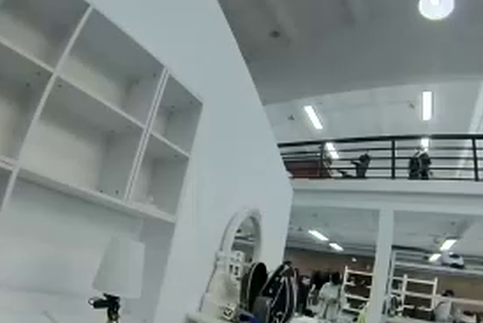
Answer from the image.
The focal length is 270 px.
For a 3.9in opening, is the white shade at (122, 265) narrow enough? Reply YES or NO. NO
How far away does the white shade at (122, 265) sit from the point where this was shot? Depth: 0.80m.
